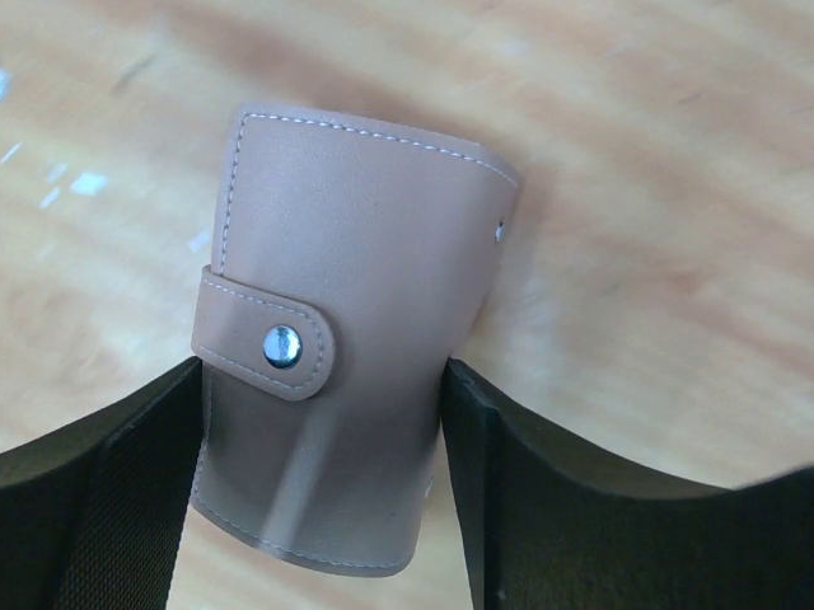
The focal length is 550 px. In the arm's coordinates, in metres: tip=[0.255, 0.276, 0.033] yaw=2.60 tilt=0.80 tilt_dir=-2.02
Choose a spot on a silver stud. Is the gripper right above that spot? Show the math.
Silver stud: at (282, 348)
Going straight down, the gripper lands at: (325, 373)
Offset right in the image ≈ -0.007 m
Offset up in the image ≈ 0.011 m
Image right, in the arm's axes = (cos(yaw), sin(yaw)) = (cos(2.60), sin(2.60)) = (-0.857, 0.516)
Image up, in the arm's axes = (-sin(yaw), cos(yaw)) = (-0.516, -0.857)
Move = offset right × image right + offset up × image up = -0.007 × (-0.857, 0.516) + 0.011 × (-0.516, -0.857) = (0.000, -0.013) m
Goal = tip + move = (0.255, 0.276) + (0.000, -0.013) = (0.255, 0.263) m
Distance to move = √(0.000² + (-0.013)²) = 0.013 m
Lined up (within 0.02 m)? 0.013 < 0.02, so yes
